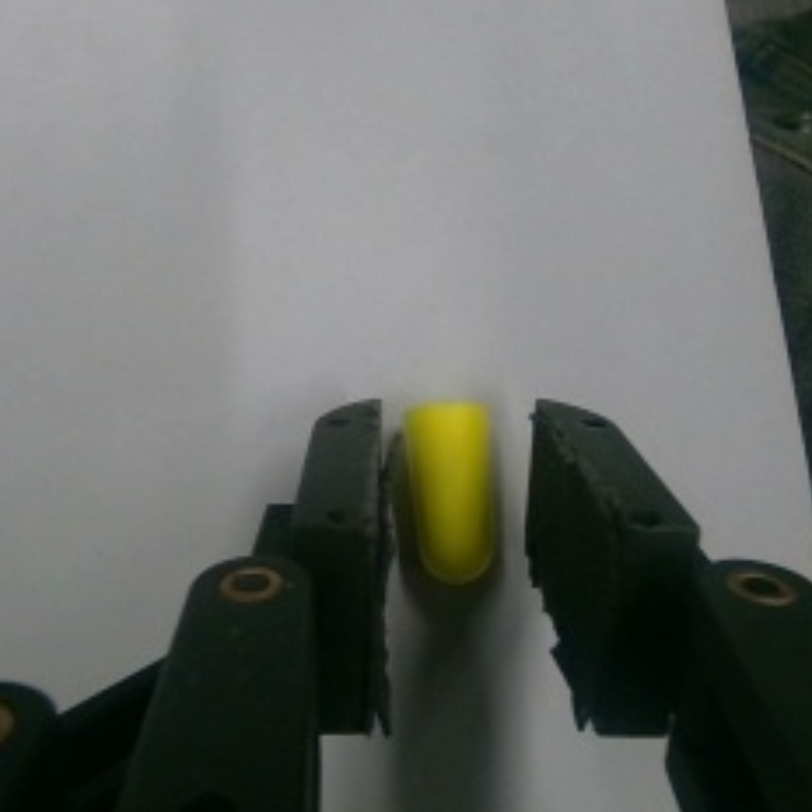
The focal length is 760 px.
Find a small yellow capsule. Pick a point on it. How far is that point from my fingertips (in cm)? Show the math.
Where the fingertips would meet: pixel (456, 467), depth ≈ 11.4 cm
Small yellow capsule: pixel (446, 425), depth ≈ 10.6 cm
Ahead = object depth − fingertip depth = 10.6 − 11.4 = -0.8 cm
Right of the fingertips ≈ -0.2 cm
Down from the fingertips ≈ -0.6 cm
Total distance = √(ahead² + right² + down²) = √((-0.8)² + (-0.2)² + (-0.6)²) = 1.0 cm
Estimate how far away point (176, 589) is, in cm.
11.1
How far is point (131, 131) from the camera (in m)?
0.125
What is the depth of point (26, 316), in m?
0.117
